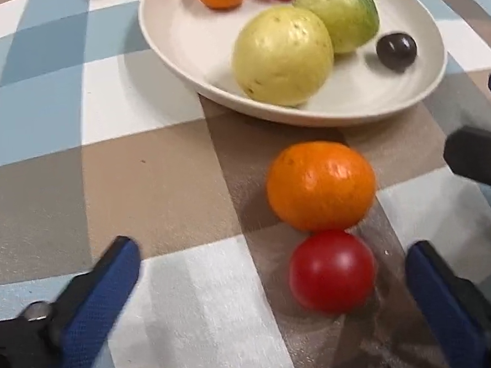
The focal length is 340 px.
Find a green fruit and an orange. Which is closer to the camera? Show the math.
Green fruit: at (281, 62), depth: about 14.2 cm
Orange: at (321, 186), depth: about 11.4 cm
Depths: 11.4 < 14.2
Closer to the camera: orange
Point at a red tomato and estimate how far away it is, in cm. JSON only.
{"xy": [330, 268], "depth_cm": 10.5}
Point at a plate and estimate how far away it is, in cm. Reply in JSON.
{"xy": [190, 37], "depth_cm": 20.3}
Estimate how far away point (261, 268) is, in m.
0.131
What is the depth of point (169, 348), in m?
0.107
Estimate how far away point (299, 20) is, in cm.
14.5
